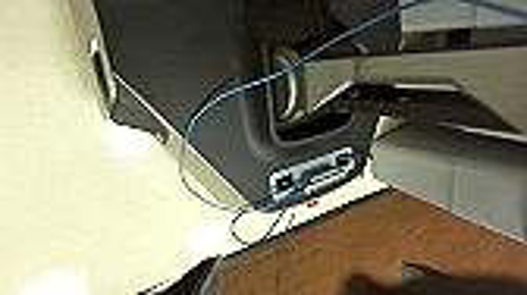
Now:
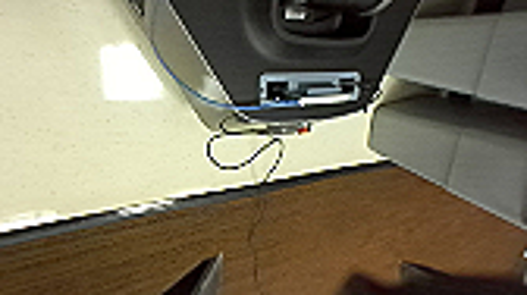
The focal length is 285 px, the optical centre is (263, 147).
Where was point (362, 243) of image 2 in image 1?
[384, 265]
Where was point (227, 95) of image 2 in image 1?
[246, 200]
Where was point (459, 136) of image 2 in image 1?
[454, 164]
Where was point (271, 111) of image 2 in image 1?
[284, 202]
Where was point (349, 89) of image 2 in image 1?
[345, 162]
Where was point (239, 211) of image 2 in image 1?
[264, 262]
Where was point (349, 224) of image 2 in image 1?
[369, 250]
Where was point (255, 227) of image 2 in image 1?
[281, 273]
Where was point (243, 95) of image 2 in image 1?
[257, 195]
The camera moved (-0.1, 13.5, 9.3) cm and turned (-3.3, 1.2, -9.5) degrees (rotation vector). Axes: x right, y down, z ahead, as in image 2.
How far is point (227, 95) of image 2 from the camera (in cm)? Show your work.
In image 1: (246, 200)
Lens distortion: small
With the camera's turn undone = (246, 200) rotated by (3.3, -1.2, 9.5) degrees = (233, 179)
Parallax in y = 179 - 95 = 84 px
Pixels from centre = 179 - 147 = 32 px
Depth = (focal length * move down - pixels from centre * move ahead) / parallax = (285 * 13.5 - 32 * 9.3) / 84 = (3847.5 - 297.6) / 84 = 3549.9 / 84 = 42.3 cm
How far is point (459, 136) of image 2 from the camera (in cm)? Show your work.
In image 1: (454, 164)
Lens distortion: small
With the camera's turn undone = (454, 164) rotated by (3.3, -1.2, 9.5) degrees = (441, 178)
Parallax in y = 178 - 136 = 42 px
Pixels from centre = 178 - 147 = 31 px
Depth = (focal length * move down - pixels from centre * move ahead) / parallax = (285 * 13.5 - 31 * 9.3) / 42 = (3847.5 - 288.3) / 42 = 3559.2 / 42 = 84.7 cm
